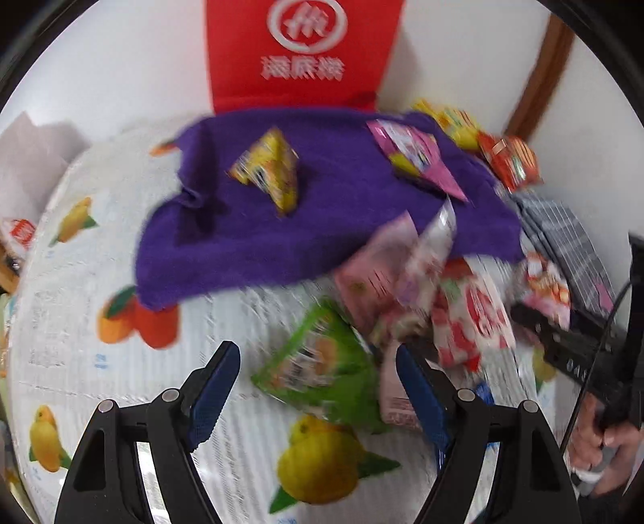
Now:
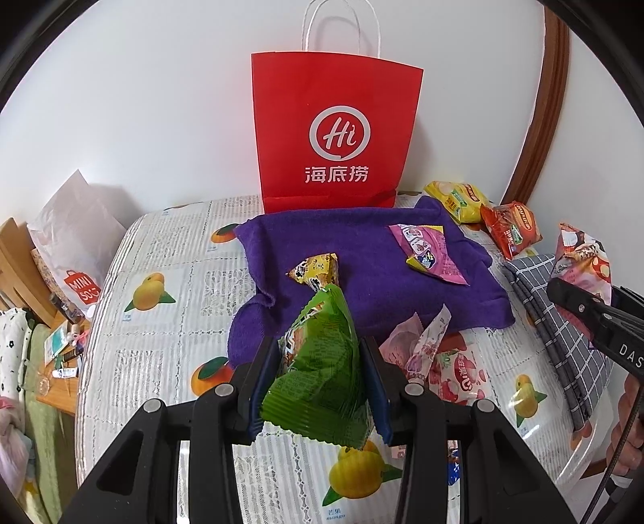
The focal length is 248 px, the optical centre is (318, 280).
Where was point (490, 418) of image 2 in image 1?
on the gripper
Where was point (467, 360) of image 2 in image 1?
[481, 292]
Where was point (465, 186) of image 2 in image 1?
[459, 110]
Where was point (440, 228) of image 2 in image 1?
[432, 138]
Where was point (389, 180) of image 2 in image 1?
[369, 80]
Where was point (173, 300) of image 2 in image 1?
[95, 224]
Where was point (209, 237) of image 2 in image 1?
[149, 152]
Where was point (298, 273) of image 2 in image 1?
[240, 168]
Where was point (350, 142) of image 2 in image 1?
[321, 32]
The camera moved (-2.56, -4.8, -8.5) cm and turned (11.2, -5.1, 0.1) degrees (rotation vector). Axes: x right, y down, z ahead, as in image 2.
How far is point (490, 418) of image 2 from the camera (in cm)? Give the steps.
Same point in image 1: it moves with the camera, so can't triangulate
Estimated depth ≈ 5.4 cm
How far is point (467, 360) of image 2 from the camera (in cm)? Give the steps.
Same point in image 1: (481, 292)
Lens distortion: too large to triangulate
Estimated depth ≈ 22.9 cm
